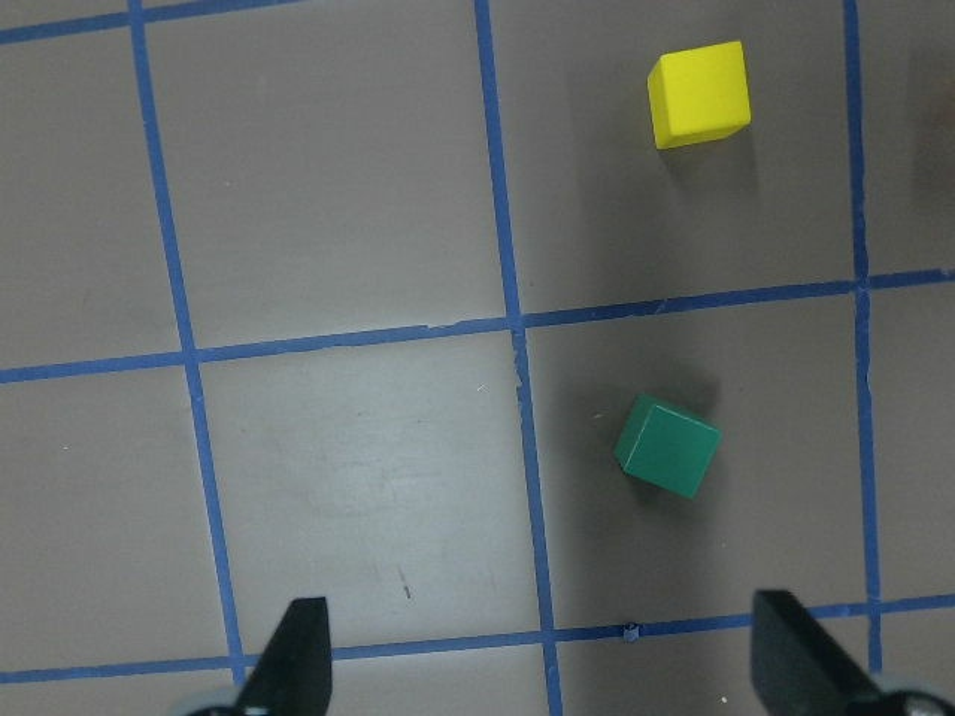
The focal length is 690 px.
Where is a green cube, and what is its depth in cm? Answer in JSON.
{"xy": [664, 446], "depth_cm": 44.9}
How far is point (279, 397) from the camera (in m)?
0.508
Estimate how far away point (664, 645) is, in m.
0.520
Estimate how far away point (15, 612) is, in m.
0.538
